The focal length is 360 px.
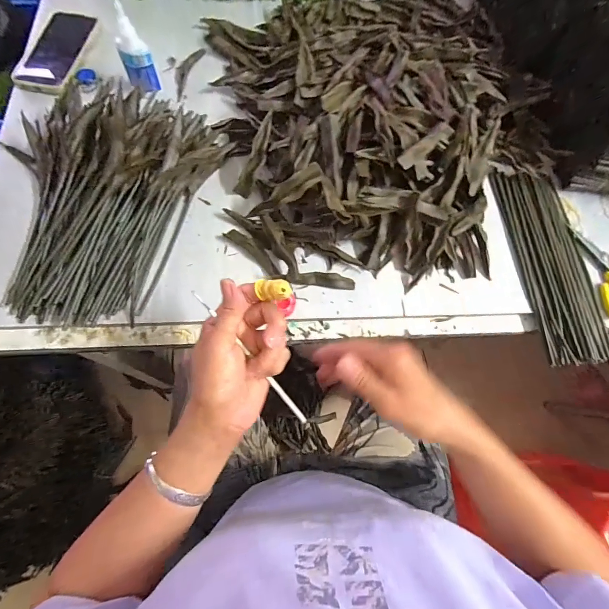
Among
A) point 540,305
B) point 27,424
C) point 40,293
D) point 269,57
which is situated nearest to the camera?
point 40,293

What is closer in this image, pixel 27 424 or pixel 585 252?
pixel 585 252

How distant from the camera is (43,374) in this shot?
0.875m

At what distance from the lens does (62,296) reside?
41.0 cm

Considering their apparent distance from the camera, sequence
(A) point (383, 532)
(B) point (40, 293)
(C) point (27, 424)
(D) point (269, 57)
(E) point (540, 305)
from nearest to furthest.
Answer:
(A) point (383, 532), (B) point (40, 293), (E) point (540, 305), (D) point (269, 57), (C) point (27, 424)

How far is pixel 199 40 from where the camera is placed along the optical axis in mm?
610

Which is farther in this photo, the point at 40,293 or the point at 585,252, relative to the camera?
the point at 585,252

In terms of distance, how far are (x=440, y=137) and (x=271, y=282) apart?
0.299 m

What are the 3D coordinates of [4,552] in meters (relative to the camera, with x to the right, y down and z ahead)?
(-0.612, 0.507, 0.733)

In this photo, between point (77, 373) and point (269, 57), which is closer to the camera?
point (269, 57)

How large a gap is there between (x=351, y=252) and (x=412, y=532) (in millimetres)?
322

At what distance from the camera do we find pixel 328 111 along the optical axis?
17.69 inches

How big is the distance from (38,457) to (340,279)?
0.784 meters

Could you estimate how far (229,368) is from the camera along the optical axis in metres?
0.284

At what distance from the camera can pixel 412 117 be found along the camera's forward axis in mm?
444

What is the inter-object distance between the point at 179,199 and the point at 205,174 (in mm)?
50

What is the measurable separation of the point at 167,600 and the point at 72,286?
0.328 meters

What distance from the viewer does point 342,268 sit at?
1.548ft

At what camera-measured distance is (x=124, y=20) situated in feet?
1.542

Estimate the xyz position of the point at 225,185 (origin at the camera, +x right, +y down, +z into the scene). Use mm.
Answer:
(-111, -166, 503)

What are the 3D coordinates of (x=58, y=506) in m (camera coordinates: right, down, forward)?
(-0.553, 0.456, 0.810)

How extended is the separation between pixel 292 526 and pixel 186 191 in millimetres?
414

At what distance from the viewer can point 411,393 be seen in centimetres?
30.7
